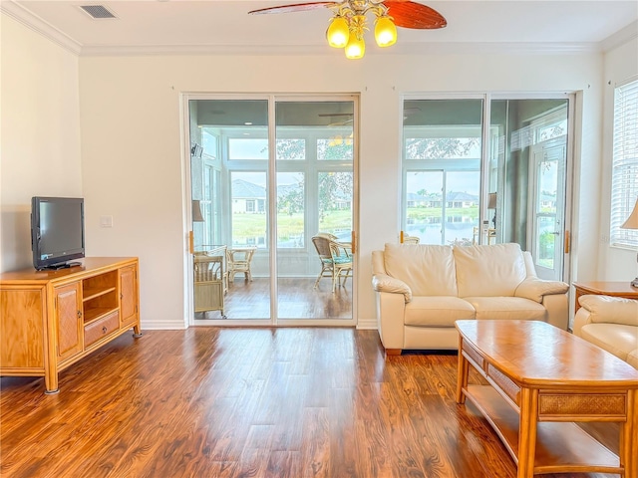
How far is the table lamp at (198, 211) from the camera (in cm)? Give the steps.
Edges: (197, 199), (198, 222)
True size ≈ 25.6 cm
Size in pixels = √((198 - 197)² + (222 - 199)²) = 23 px
Focal length ≈ 390 px
Depth = focal length · true size / size in pixels = 390 · 25.6 / 23 = 434.1 cm
